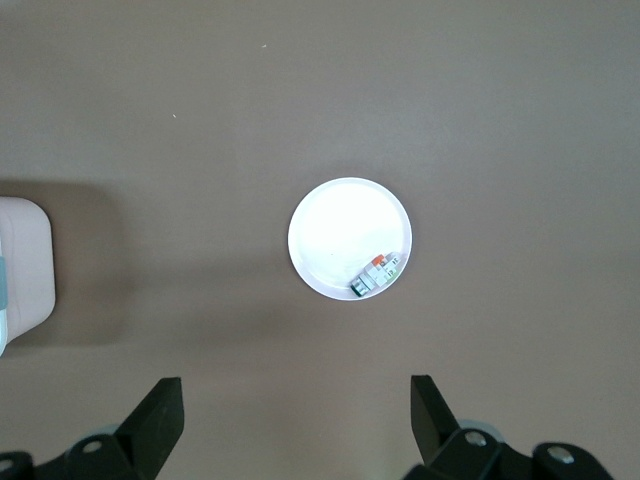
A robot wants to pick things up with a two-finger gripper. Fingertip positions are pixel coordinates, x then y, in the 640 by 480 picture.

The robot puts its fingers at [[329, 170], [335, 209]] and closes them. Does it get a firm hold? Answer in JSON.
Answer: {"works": true}

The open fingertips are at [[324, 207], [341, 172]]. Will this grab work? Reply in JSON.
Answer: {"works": false, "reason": "slips"}

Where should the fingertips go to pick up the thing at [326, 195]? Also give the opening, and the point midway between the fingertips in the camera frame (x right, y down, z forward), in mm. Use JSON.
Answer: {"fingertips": [[358, 260], [374, 300]], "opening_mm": 67, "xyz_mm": [67, 59, 594]}

